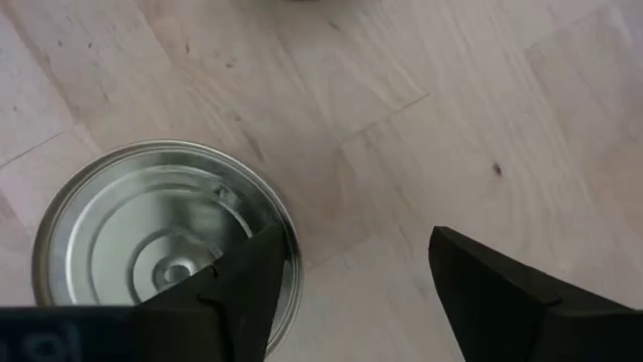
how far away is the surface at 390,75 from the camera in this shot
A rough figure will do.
11 cm.

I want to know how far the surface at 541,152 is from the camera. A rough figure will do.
12 cm.

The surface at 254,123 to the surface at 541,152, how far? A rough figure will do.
11 cm.

